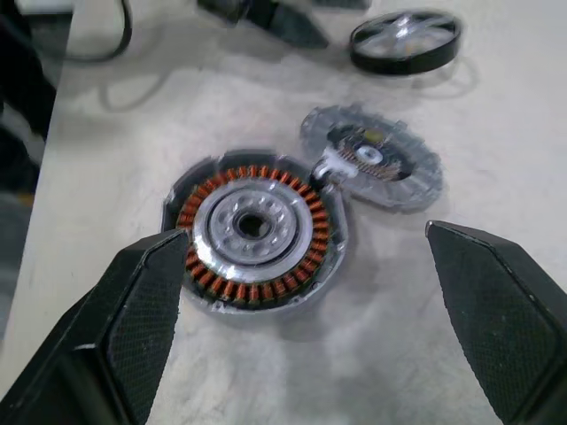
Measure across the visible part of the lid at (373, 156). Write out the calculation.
Actual size ≈ 9.3 cm
Endpoints: (301, 126), (442, 185)
Size in pixels = √((442 − 301)² + (185 − 126)²) = 153 px
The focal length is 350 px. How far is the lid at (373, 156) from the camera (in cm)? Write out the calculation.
Depth = focal length × actual size / size in pixels = 350 × 9.3 / 153 = 21.3 cm
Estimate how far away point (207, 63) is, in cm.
28.9
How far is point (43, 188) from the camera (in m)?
0.22
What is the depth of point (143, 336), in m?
0.07
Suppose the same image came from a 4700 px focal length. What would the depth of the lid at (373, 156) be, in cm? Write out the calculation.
Depth = focal length × actual size / size in pixels = 4700 × 9.3 / 153 = 285.7 cm
